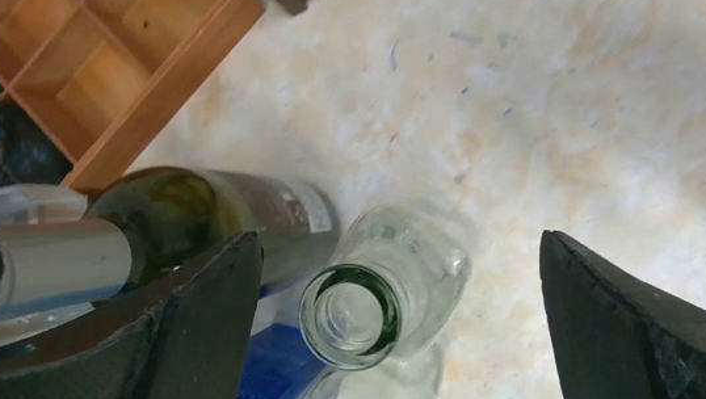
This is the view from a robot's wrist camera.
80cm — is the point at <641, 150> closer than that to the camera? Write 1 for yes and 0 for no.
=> 1
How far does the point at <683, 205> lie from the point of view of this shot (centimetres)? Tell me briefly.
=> The camera sees the point at <683, 205> at a depth of 36.8cm.
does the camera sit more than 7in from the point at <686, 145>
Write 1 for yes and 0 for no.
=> 1
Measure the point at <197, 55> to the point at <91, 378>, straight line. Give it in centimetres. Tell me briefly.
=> The Euclidean distance from the point at <197, 55> to the point at <91, 378> measures 37.8cm.
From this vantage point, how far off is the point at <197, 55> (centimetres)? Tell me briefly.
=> In camera coordinates, the point at <197, 55> has a depth of 41.9cm.
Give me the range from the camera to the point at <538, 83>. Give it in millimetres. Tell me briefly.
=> From where the picture was taken, the point at <538, 83> is about 391mm away.
